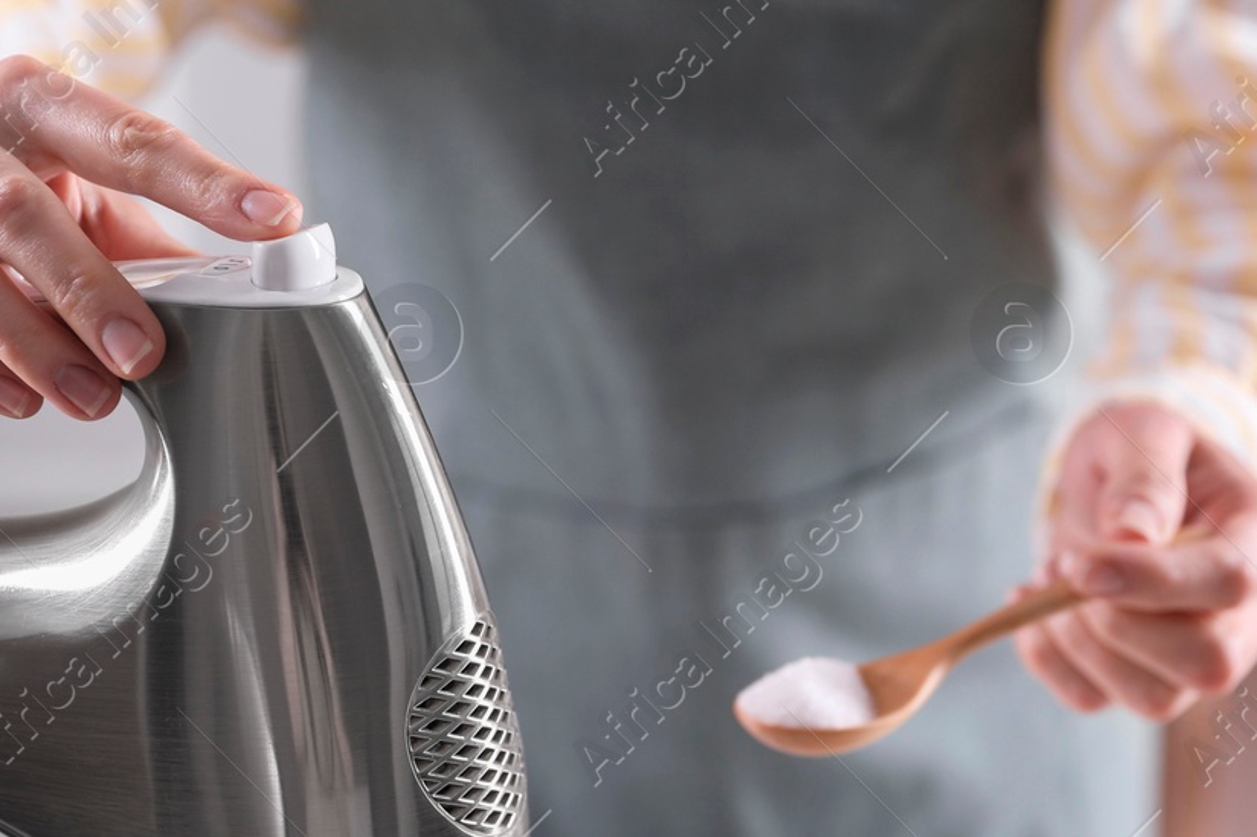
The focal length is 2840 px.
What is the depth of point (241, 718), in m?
0.57
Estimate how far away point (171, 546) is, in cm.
57.2
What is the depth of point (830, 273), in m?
1.03
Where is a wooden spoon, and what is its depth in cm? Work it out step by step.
Pixel: (911, 679)
Endpoints: (777, 749), (1074, 587)
Size in the image = sqrt((1074 - 777)^2 + (749 - 587)^2) = 338 px
Physical size: about 10.0 cm
Distance from the camera = focal length * physical size / size in the image = 2840 * 10.0 / 338 = 84.0 cm
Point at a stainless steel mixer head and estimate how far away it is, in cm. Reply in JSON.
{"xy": [118, 618], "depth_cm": 57.7}
